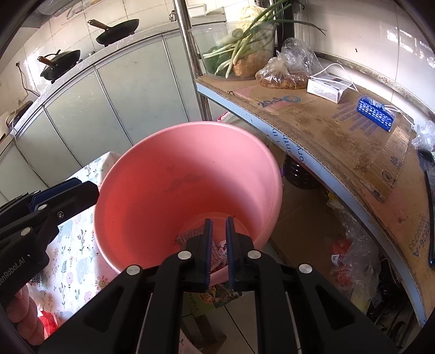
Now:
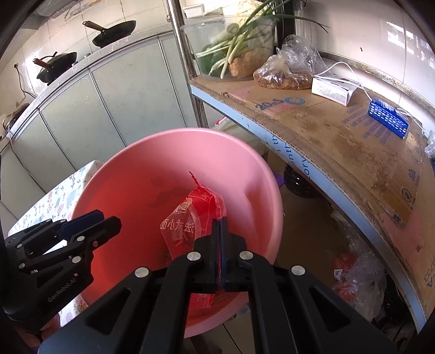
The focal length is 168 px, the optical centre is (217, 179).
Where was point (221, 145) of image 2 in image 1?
[231, 136]
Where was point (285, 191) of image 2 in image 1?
[284, 182]
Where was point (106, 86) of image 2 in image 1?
[111, 83]
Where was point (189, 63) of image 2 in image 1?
[194, 62]
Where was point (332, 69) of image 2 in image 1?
[327, 69]
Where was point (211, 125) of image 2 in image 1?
[215, 119]
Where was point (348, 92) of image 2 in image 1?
[339, 92]
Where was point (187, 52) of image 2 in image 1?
[193, 52]
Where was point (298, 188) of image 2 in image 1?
[297, 179]
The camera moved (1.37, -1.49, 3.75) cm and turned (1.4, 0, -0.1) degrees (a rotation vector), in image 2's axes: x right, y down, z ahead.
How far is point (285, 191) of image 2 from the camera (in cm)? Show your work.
In image 1: (284, 182)
Lens distortion: small
Corrected for the turn = (284, 182) rotated by (-1.4, 0, 0.1) degrees = (284, 186)
Shift in y = 186 - 191 = -5 px, too small to triangulate
Depth by eye: about 56.3 cm
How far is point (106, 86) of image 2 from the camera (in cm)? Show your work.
In image 1: (111, 83)
Lens distortion: too large to triangulate
Depth by eye: about 62.2 cm
